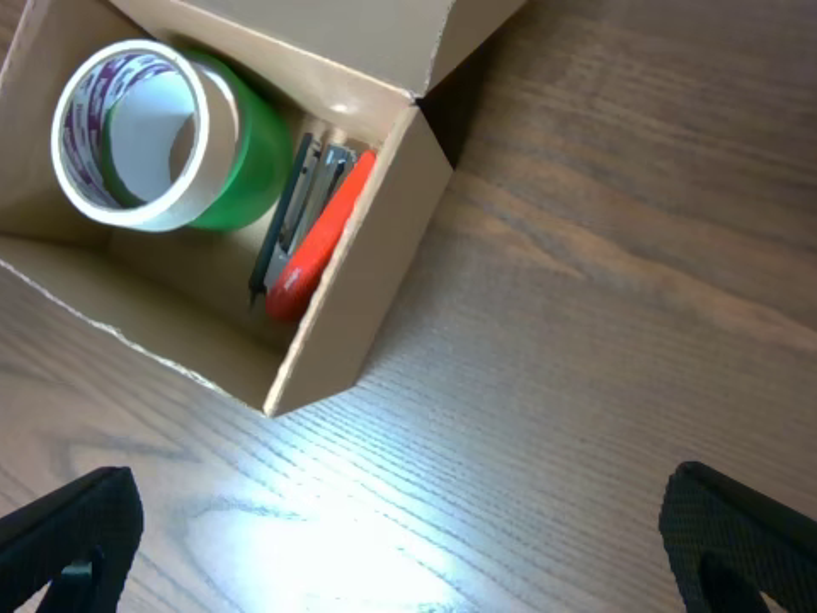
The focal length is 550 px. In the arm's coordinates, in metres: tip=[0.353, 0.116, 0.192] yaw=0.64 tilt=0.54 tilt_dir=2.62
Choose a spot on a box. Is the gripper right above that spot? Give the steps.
Box: at (342, 58)
Going straight down, the gripper lands at: (488, 393)
Error right in the image ≈ -0.045 m
Error up in the image ≈ 0.134 m
Image right, in the arm's axes = (cos(yaw), sin(yaw)) = (cos(0.64), sin(0.64)) = (0.802, 0.597)
Image up, in the arm's axes = (-sin(yaw), cos(yaw)) = (-0.597, 0.802)
Move = error right · image right + error up · image up = -0.045 · (0.802, 0.597) + 0.134 · (-0.597, 0.802) = (-0.116, 0.081) m
New position = tip + move = (0.353, 0.116) + (-0.116, 0.081) = (0.237, 0.197) m
Length of the move = √((-0.116)² + 0.081²) = 0.141 m
Lined up (within 0.02 m)? 0.141 ≥ 0.02, so no
